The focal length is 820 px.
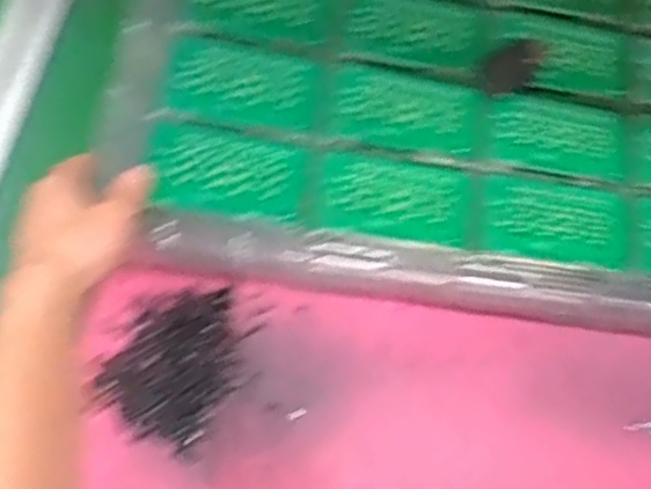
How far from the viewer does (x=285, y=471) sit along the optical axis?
59.0 centimetres

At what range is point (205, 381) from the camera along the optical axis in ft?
1.973

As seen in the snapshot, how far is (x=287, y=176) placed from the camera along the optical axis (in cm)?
57.5

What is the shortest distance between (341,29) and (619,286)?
0.279 meters

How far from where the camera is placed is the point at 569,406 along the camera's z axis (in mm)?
615

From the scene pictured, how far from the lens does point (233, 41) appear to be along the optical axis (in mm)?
600

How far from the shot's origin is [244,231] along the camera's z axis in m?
0.558

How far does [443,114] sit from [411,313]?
154 mm

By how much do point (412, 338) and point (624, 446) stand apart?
0.591 feet

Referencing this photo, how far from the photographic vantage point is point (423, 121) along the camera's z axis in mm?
591

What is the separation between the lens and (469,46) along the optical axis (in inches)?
24.19

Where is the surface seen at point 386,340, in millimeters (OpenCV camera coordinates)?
(47, 72, 615)

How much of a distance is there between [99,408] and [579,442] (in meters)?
0.346

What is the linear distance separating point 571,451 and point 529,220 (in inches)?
6.98

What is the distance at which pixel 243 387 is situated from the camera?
1.967ft

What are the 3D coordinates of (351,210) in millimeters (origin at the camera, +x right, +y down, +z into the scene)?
(20, -24, 570)

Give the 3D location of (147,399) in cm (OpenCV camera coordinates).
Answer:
(-12.1, 10.7, 59.6)

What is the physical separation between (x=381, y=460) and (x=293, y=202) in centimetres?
19.7
